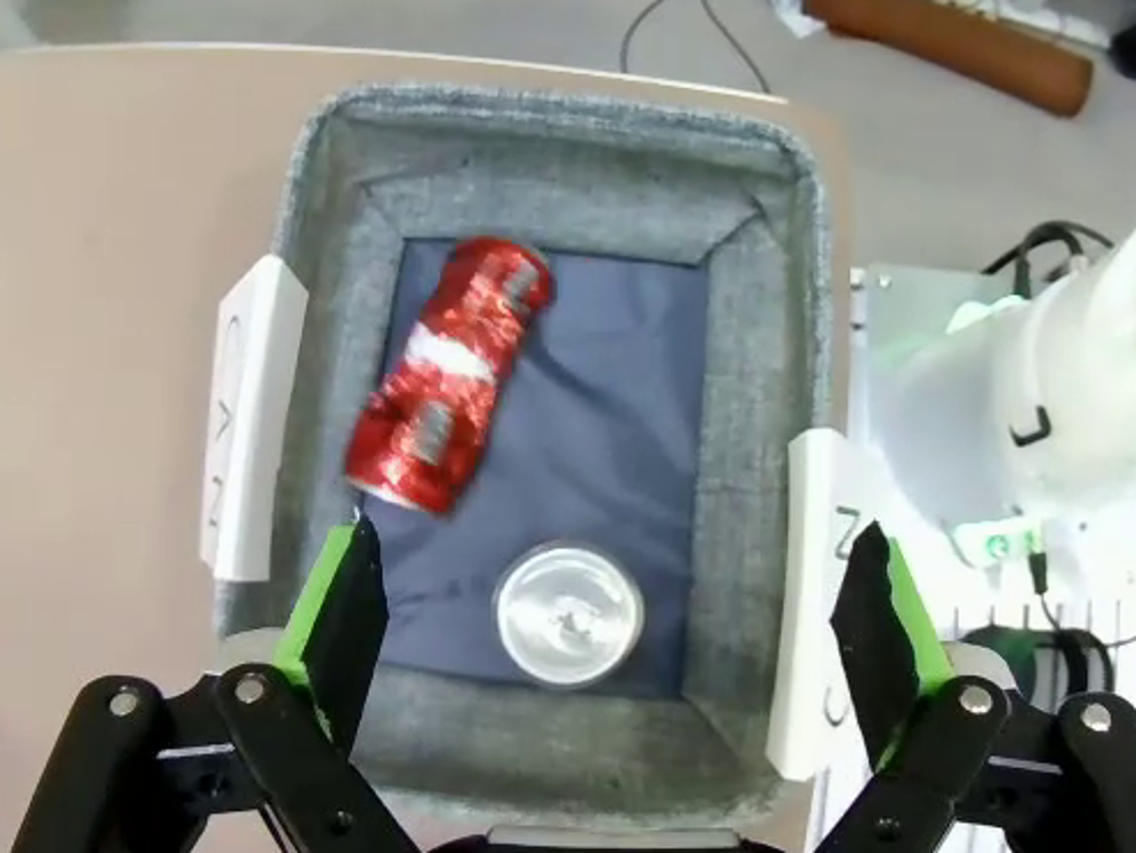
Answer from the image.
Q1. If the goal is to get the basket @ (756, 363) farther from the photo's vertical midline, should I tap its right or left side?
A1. left

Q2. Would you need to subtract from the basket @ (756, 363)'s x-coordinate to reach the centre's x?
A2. yes

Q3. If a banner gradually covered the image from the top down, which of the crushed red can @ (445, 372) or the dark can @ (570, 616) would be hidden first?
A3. the crushed red can

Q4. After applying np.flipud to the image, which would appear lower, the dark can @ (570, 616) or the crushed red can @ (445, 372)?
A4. the crushed red can

